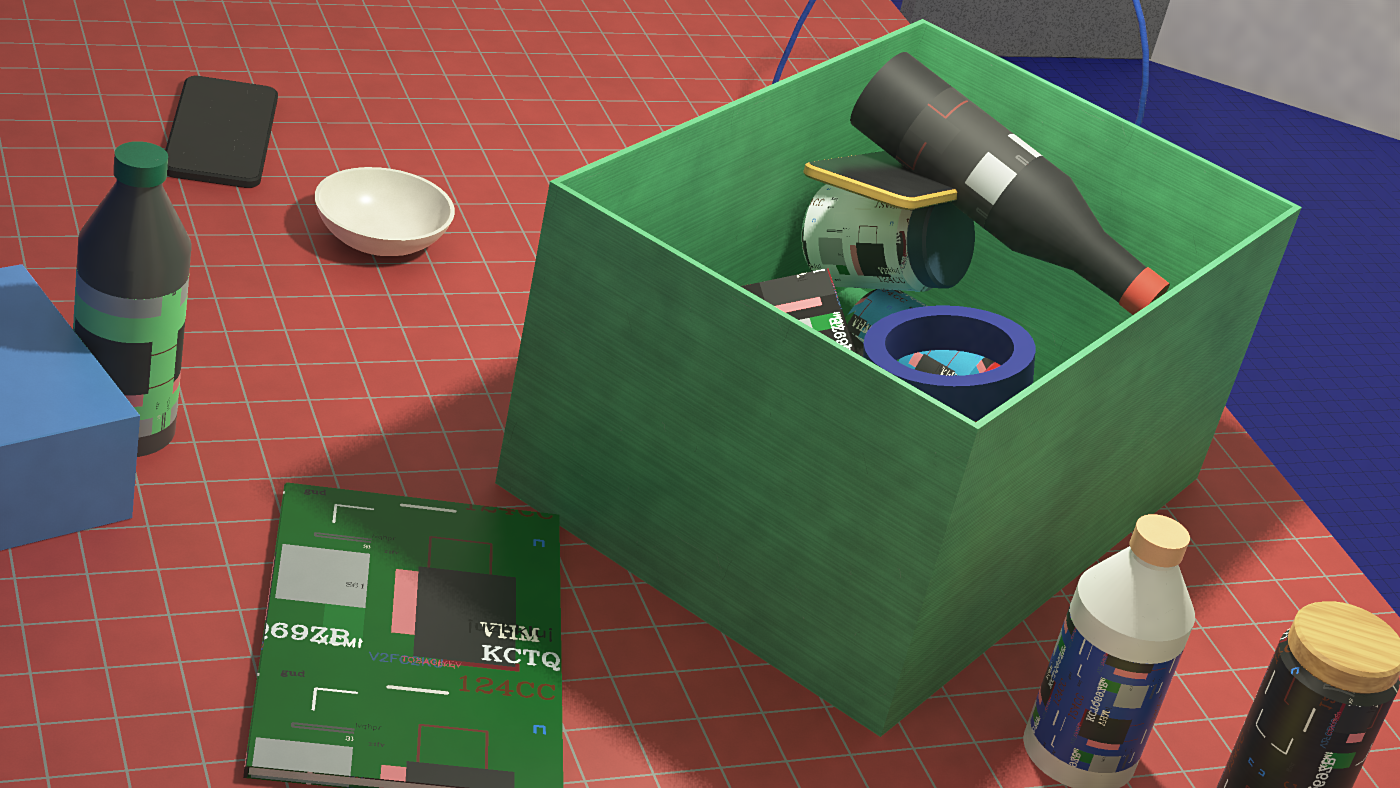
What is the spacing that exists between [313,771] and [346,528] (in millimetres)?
207

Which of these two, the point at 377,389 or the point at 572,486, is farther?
the point at 377,389

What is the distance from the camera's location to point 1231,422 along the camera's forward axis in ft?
5.68

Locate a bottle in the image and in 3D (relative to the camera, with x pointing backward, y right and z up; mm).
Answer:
[996, 178], at (-1530, 189, 138)

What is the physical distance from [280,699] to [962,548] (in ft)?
1.25

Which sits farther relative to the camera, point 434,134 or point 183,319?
point 434,134

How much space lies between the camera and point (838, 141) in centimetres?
164.6

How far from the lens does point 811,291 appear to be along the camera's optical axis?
147.9cm

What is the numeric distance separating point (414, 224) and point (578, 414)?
0.35 m

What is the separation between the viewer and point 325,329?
1605mm

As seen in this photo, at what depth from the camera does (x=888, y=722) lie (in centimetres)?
137.4

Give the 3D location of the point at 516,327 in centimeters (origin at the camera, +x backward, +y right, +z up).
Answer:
(-165.2, -12.7, 4.6)

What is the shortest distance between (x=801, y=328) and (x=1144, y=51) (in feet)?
1.69

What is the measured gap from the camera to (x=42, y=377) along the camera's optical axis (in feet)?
4.51

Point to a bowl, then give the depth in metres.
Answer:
(383, 210), 1.734 metres

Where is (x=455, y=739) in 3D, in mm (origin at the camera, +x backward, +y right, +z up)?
(-1292, -132, -186)

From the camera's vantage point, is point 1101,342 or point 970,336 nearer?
point 1101,342

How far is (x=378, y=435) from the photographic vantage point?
1519 millimetres

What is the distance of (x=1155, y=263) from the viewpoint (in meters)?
1.62
